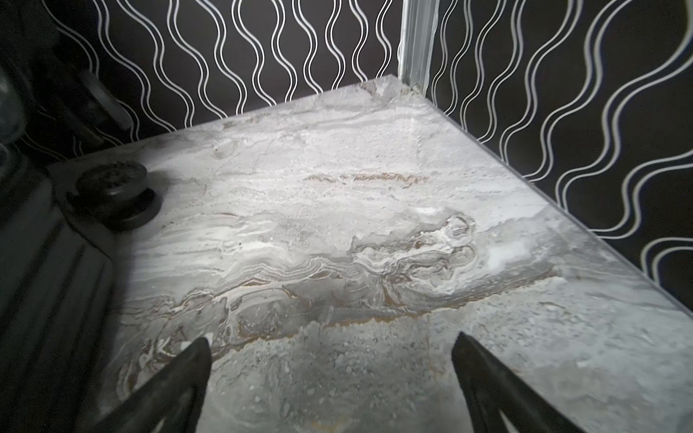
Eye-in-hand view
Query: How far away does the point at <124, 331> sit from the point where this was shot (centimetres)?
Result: Approximately 17.2 cm.
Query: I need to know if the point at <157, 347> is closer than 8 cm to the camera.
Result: No.
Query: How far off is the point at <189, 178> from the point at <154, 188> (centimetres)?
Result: Approximately 3.8 cm.
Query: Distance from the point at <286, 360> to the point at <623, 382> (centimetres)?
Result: Approximately 18.3 cm.
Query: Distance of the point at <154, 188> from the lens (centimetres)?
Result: Approximately 27.4 cm.
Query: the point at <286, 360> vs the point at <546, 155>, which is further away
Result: The point at <546, 155>.
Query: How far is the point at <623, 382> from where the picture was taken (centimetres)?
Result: Approximately 13.6 cm.
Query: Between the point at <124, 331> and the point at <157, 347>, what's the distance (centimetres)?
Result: Approximately 3.2 cm.
